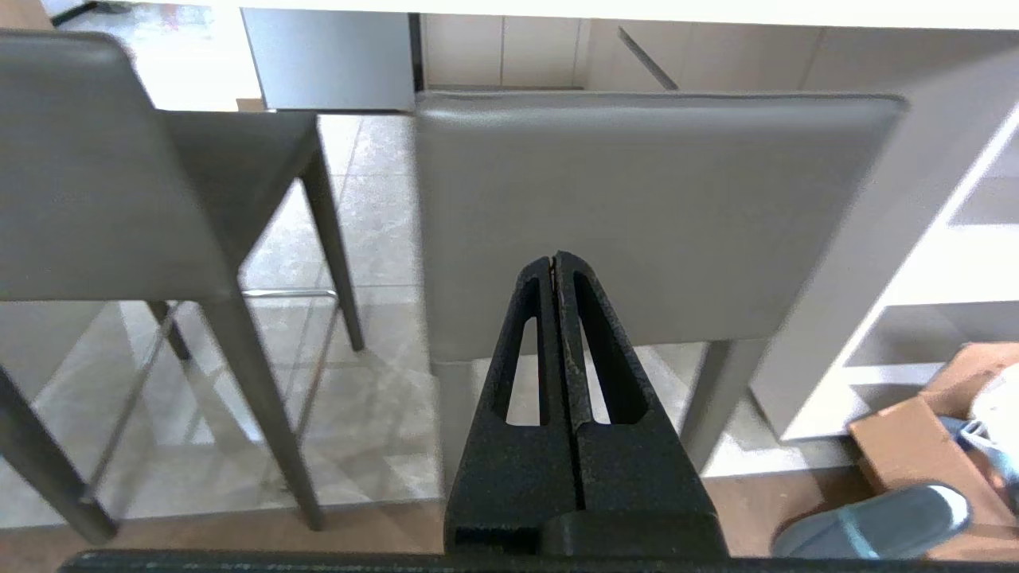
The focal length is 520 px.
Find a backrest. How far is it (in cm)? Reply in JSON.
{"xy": [691, 189], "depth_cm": 40.8}
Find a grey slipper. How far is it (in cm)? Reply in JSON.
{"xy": [893, 526], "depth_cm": 80.2}
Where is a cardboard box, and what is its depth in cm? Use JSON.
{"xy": [914, 454], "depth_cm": 85.5}
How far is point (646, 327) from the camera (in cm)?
51.3
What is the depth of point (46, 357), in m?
1.11
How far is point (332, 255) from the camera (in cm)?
100.5
